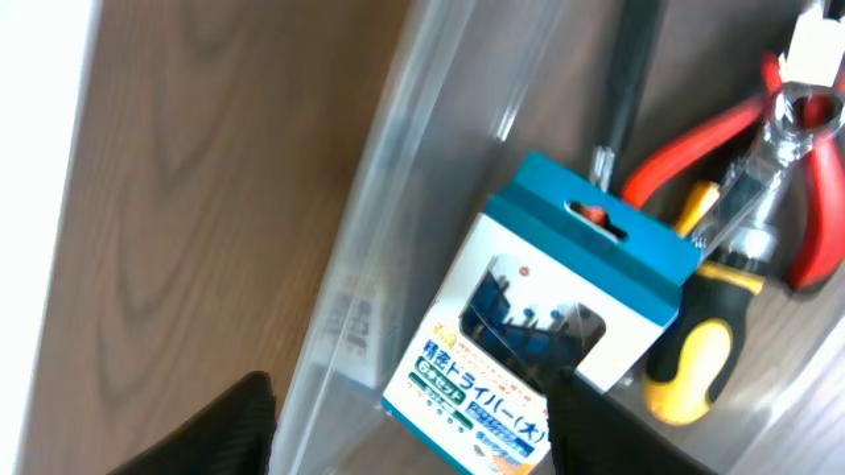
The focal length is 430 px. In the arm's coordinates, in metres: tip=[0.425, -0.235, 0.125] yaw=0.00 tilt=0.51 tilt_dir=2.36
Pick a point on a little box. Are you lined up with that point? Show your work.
Little box: pixel (559, 297)
Spot straight below the gripper: (496, 306)
Offset right in the image ≈ 0.024 m
Offset up in the image ≈ 0.006 m
Image right, in the arm's axes = (cos(yaw), sin(yaw)) = (cos(0.00), sin(0.00)) = (1.000, 0.000)
Image up, in the arm's axes = (-sin(yaw), cos(yaw)) = (0.000, 1.000)
Move = offset right × image right + offset up × image up = 0.024 × (1.000, 0.000) + 0.006 × (0.000, 1.000) = (0.024, 0.006) m
Goal = tip + move = (0.425, -0.235) + (0.024, 0.006) = (0.449, -0.229) m
Distance to move = √(0.024² + 0.006²) = 0.025 m
Lined up (within 0.02 m)? 0.025 ≥ 0.02, so no
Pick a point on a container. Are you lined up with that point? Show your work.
Container: pixel (444, 151)
Spot straight below the gripper: (496, 306)
Offset right in the image ≈ -0.041 m
Offset up in the image ≈ 0.065 m
Image right, in the arm's axes = (cos(yaw), sin(yaw)) = (cos(0.00), sin(0.00)) = (1.000, 0.000)
Image up, in the arm's axes = (-sin(yaw), cos(yaw)) = (0.000, 1.000)
Move = offset right × image right + offset up × image up = -0.041 × (1.000, 0.000) + 0.065 × (0.000, 1.000) = (-0.041, 0.065) m
Goal = tip + move = (0.425, -0.235) + (-0.041, 0.065) = (0.384, -0.170) m
Distance to move = √((-0.041)² + 0.065²) = 0.077 m
Lined up (within 0.02 m)? 0.077 ≥ 0.02, so no
